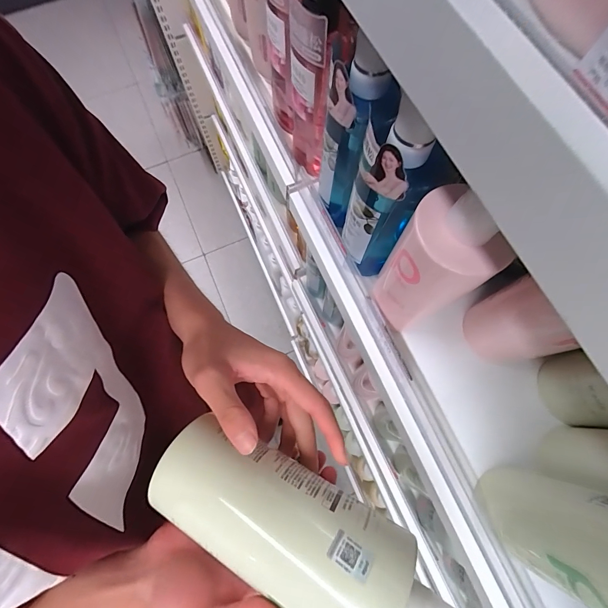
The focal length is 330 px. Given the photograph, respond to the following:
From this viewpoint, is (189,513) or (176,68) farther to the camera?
(176,68)

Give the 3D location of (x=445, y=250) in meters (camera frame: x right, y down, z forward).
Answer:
(0.104, -0.039, 0.244)

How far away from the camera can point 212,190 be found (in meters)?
1.667

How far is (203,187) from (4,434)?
5.505 feet

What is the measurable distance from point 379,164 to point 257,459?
234 millimetres

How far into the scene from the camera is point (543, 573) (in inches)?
10.61

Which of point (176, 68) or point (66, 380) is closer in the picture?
point (66, 380)

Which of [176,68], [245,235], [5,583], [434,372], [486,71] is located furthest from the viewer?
[245,235]

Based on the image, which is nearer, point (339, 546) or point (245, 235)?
point (339, 546)

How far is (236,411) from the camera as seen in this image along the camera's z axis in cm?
22.3

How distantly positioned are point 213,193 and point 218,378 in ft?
5.265

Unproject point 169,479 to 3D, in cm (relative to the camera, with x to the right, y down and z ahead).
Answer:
(-9.8, 12.7, 24.1)

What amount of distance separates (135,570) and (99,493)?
68 mm

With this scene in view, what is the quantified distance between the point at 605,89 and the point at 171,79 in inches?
58.59

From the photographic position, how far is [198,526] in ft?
0.749

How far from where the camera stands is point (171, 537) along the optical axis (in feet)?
0.870

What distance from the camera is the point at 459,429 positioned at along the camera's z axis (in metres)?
0.422

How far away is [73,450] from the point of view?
0.731 ft

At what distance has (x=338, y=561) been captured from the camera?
0.195 metres

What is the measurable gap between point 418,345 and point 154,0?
114.5 centimetres

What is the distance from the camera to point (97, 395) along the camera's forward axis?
0.781 ft

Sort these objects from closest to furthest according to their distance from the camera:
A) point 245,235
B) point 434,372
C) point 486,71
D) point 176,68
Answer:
point 486,71 < point 434,372 < point 176,68 < point 245,235

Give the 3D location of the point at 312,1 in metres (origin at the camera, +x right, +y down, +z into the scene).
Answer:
(0.008, -0.267, 0.293)
